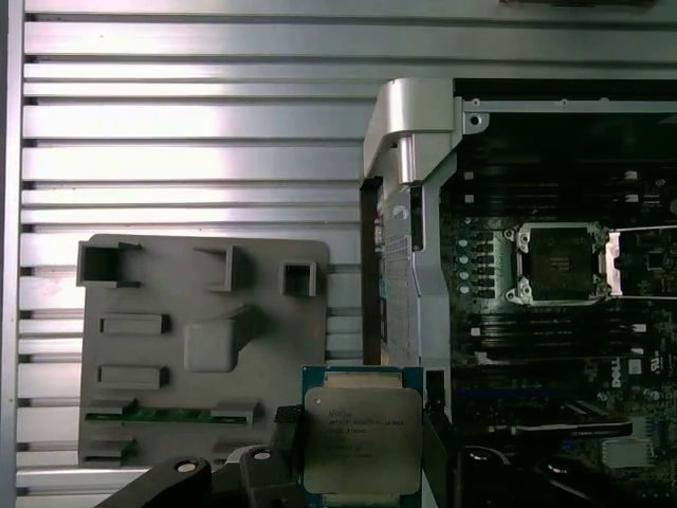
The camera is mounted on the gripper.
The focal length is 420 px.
| nearer to lens (the spot at pixel x=38, y=449 / the cpu at pixel x=362, y=434) | cpu at pixel x=362, y=434 |
| nearer to lens (the grey fixture at pixel x=202, y=350 / the tabletop at pixel x=191, y=127) | grey fixture |
| nearer to lens (the spot at pixel x=273, y=107 / the spot at pixel x=397, y=437) | spot at pixel x=397, y=437 |
